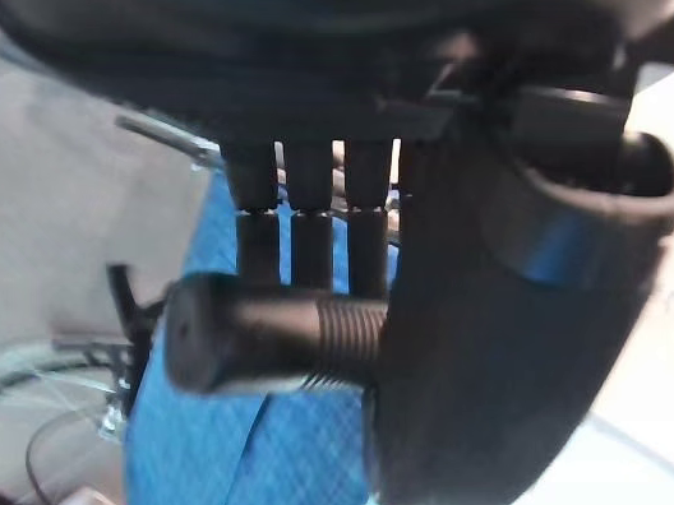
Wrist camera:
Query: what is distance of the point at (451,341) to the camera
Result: 6.0 cm
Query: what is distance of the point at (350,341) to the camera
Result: 10.0 cm
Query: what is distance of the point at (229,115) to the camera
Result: 6.2 cm
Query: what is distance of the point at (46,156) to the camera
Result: 63.4 cm
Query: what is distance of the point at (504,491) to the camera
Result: 6.8 cm
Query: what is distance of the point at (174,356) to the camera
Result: 10.2 cm
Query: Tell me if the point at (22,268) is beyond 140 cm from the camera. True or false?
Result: False
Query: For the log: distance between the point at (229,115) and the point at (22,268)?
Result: 78.4 cm
